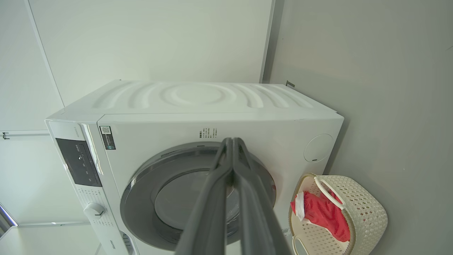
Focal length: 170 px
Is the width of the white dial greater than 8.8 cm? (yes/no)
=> no
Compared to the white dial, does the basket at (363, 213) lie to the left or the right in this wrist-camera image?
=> right
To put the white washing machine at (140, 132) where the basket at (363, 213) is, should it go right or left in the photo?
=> right
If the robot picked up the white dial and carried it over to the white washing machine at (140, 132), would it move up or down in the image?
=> up
